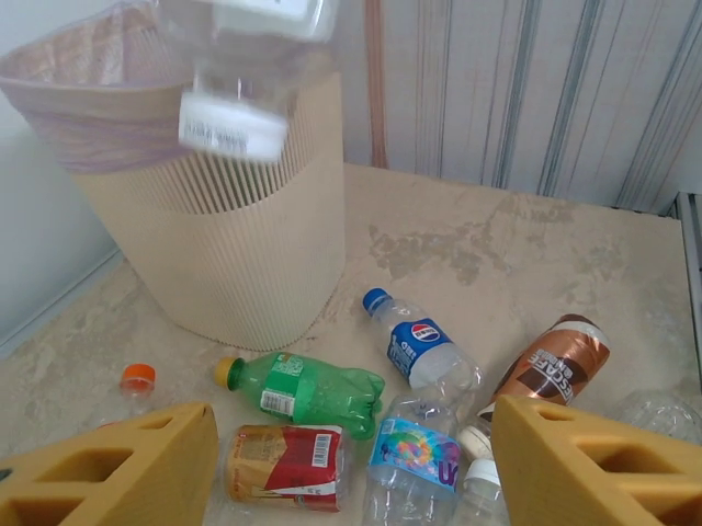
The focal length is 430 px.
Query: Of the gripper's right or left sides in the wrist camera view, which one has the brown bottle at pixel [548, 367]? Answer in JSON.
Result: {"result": "right"}
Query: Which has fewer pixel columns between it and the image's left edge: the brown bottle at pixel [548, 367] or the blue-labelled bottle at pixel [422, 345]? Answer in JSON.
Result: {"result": "the blue-labelled bottle"}
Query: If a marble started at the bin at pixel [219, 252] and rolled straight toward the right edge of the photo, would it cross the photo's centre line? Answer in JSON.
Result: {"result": "yes"}
